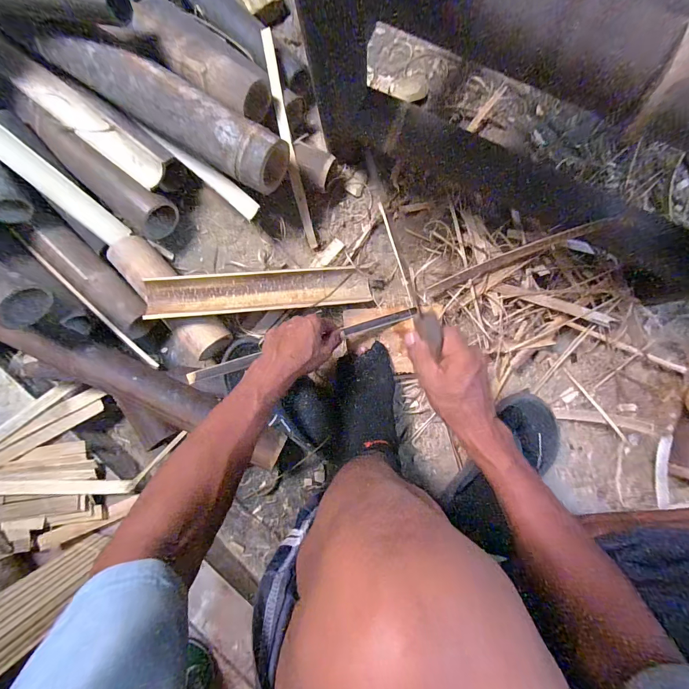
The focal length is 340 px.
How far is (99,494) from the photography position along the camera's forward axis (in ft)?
1.844

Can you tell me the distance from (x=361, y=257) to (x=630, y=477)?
604 mm

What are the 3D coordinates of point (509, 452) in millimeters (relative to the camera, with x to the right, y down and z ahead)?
(168, 110, 348)

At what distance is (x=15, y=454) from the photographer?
0.564 m

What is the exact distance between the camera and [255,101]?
502 mm

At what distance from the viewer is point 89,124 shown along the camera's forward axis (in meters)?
0.566

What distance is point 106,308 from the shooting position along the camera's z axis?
0.572 metres

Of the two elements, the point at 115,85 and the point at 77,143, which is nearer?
the point at 115,85

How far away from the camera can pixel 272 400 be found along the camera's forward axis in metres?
0.416

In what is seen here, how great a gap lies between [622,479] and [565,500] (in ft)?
0.330

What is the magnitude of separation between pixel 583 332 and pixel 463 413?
360 millimetres

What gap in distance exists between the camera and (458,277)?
0.571m

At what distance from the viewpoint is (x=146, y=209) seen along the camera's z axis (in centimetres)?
57.0

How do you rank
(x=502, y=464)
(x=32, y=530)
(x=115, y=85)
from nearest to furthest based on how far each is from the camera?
(x=502, y=464)
(x=115, y=85)
(x=32, y=530)

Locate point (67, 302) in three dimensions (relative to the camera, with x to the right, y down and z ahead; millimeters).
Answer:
(-473, -72, 582)

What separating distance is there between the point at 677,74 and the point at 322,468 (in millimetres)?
613

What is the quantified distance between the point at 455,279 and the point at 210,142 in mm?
435

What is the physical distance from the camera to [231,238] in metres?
0.640

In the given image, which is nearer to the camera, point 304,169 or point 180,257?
point 304,169

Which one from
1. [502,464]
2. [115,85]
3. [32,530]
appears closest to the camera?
[502,464]

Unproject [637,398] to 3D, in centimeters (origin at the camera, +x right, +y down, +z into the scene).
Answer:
(51.1, 9.3, 59.4)

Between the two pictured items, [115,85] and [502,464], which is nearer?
[502,464]

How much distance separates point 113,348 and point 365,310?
42.5cm
